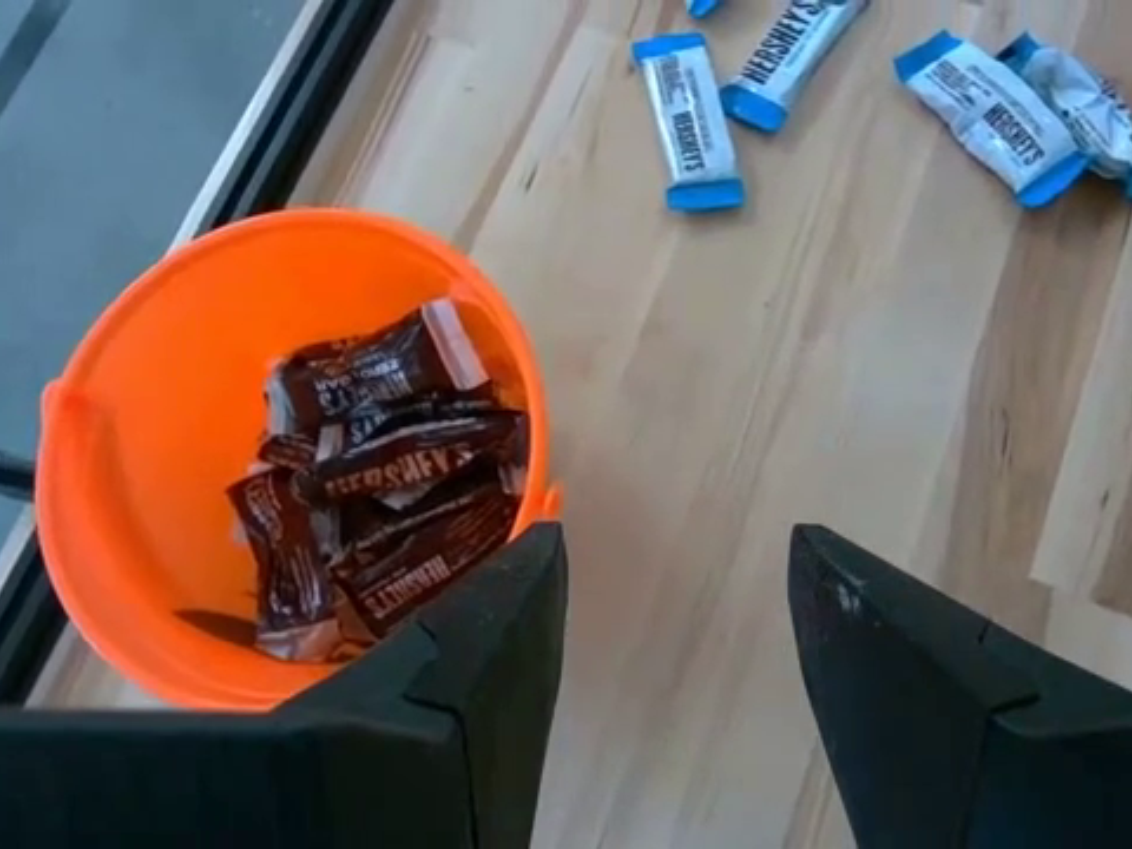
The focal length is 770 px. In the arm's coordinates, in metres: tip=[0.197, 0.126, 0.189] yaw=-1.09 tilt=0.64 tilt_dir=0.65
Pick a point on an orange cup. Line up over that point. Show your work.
Orange cup: at (116, 425)
Going straight down, the gripper lands at: (707, 618)
Error right in the picture ≈ -0.182 m
Error up in the picture ≈ 0.057 m
Picture right, in the arm's axes = (cos(yaw), sin(yaw)) = (cos(-1.09), sin(-1.09)) = (0.462, -0.887)
Picture up, in the arm's axes = (-sin(yaw), cos(yaw)) = (0.887, 0.462)
Move = error right · picture right + error up · picture up = -0.182 · (0.462, -0.887) + 0.057 · (0.887, 0.462) = (-0.034, 0.188) m
New position = tip + move = (0.197, 0.126) + (-0.034, 0.188) = (0.163, 0.314) m
Length of the move = √((-0.034)² + 0.188²) = 0.191 m
Lined up already (within 0.02 m)? 0.191 ≥ 0.02, so no
